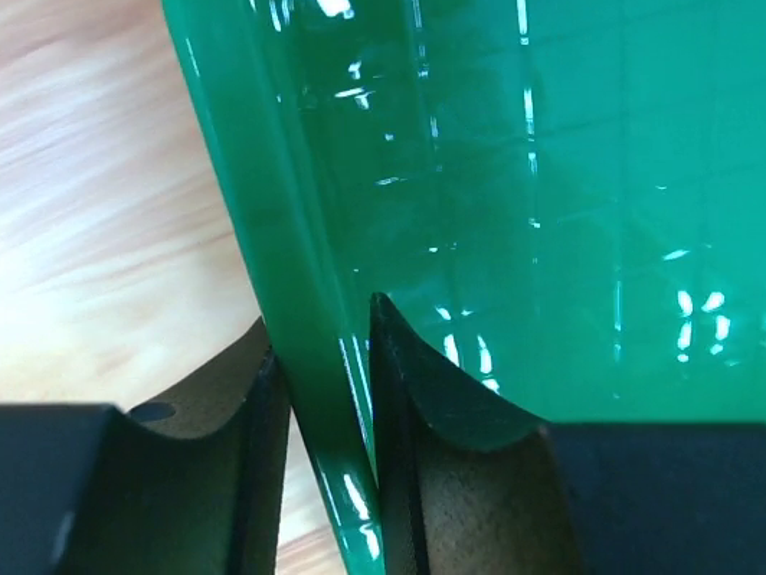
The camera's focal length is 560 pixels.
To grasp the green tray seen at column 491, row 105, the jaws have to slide right.
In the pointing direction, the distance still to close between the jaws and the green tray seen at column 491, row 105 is 0.04 m.
